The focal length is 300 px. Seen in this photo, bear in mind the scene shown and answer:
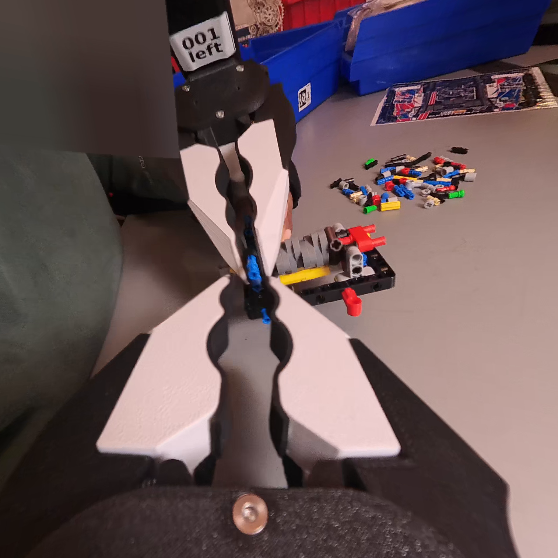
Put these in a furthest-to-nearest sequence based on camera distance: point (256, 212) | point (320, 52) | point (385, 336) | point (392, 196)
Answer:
point (320, 52) > point (392, 196) > point (385, 336) > point (256, 212)

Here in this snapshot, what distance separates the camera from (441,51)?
0.54 metres

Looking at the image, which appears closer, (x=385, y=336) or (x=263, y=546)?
(x=263, y=546)

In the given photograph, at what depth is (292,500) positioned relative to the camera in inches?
1.89

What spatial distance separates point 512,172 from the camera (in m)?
0.31

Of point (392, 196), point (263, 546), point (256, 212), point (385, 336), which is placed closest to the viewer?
point (263, 546)

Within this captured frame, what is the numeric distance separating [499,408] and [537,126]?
355 millimetres

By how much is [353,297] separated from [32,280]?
21.7 cm

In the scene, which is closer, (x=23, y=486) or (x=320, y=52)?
(x=23, y=486)

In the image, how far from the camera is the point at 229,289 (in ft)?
0.39

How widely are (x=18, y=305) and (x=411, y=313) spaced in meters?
0.26

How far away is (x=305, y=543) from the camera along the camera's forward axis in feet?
0.14

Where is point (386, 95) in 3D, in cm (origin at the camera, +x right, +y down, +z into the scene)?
(17.3, -29.8, 54.4)

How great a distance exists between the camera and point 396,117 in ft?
1.54

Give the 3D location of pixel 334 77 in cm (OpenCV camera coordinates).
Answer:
(9.5, -36.2, 59.4)

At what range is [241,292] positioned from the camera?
0.789ft

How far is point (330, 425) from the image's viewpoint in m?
0.07

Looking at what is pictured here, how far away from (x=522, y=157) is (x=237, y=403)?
36.0cm

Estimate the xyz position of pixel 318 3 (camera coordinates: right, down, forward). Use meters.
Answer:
(0.075, -0.571, 0.694)

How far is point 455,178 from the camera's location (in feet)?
1.02

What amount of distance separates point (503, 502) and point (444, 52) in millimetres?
637

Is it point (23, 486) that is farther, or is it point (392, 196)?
point (392, 196)

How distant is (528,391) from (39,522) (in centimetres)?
20.5
